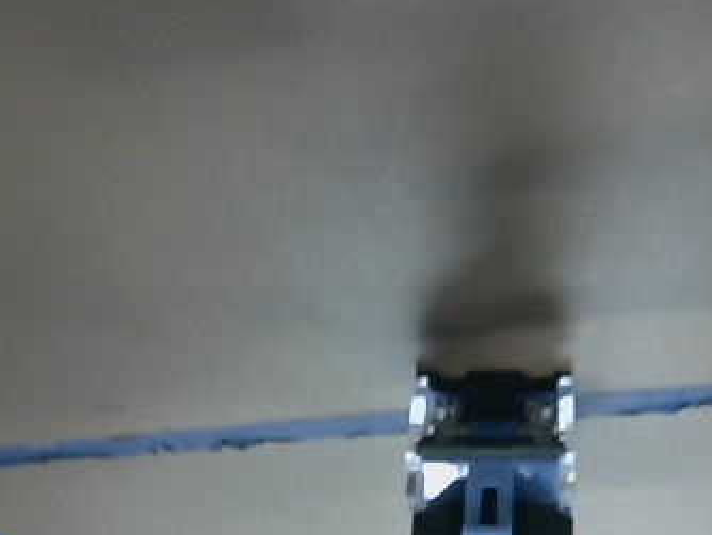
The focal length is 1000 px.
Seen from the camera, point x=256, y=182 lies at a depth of 140 millimetres.
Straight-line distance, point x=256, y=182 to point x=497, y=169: 33 millimetres.
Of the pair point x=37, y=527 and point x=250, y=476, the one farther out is point x=37, y=527.
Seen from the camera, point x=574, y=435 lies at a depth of 201 millimetres.
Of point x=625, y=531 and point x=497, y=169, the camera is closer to point x=497, y=169.
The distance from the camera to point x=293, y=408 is 202 millimetres.
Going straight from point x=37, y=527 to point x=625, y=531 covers 162 millimetres.
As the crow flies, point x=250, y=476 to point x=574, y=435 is 81 millimetres.
